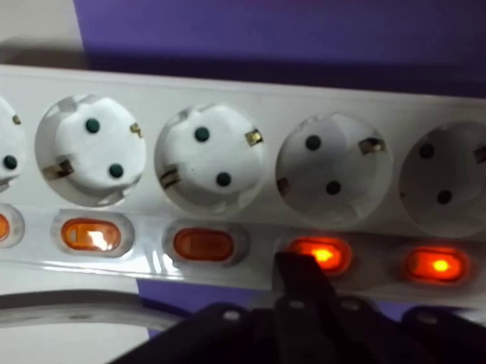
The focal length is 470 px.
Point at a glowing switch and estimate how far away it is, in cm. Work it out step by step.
Location: (332, 254)
Opposite edges: (301, 237), (349, 265)
Size in pixels = sqrt((349 - 301)**2 + (265 - 237)**2) = 56 px
True size ~ 2.0 cm
Distance = focal length * true size / size in pixels = 470 * 2.0 / 56 = 16.8 cm
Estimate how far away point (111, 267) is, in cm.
17.8
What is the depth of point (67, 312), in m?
0.21
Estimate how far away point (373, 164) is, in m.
0.17
